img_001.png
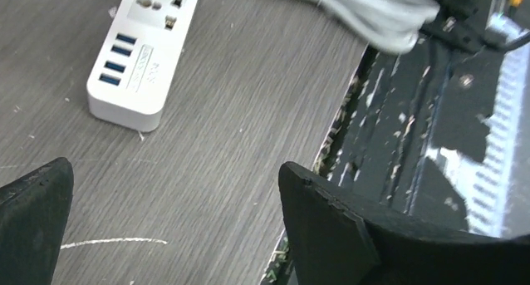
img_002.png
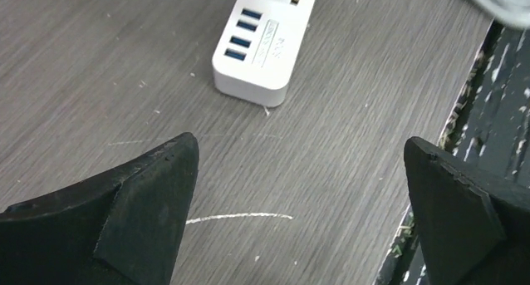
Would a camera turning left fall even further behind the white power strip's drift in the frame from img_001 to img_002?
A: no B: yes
B
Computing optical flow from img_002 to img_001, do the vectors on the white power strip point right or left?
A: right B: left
B
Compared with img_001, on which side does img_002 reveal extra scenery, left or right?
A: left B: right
A
